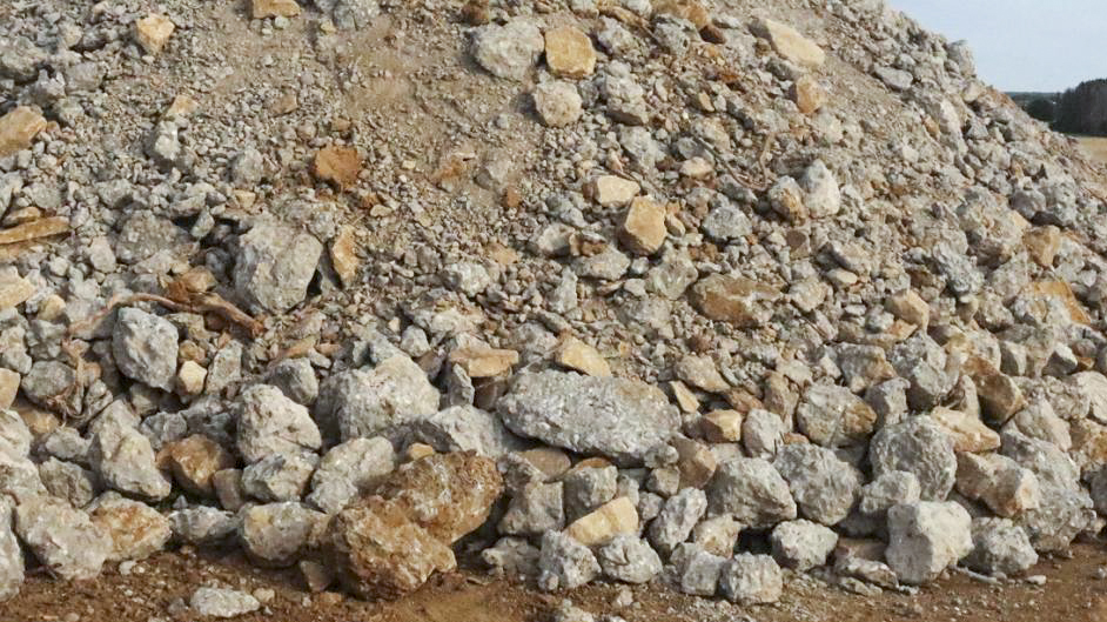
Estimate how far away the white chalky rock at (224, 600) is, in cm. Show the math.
Edge pixels: (189, 600), (260, 604)
Actual size ≈ 29.2 cm
Size in the image = √((260 - 189)² + (604 - 600)²) = 71 px
Focal length ≈ 1380 px
Depth = focal length × actual size / size in the image = 1380 × 29.2 / 71 = 567.5 cm
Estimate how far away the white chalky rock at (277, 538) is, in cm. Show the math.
Edge pixels: (237, 529), (324, 529)
Actual size ≈ 38.7 cm
Size in the image = 324 - 237 = 87 px
Depth = focal length × actual size / size in the image = 1380 × 38.7 / 87 = 613.9 cm
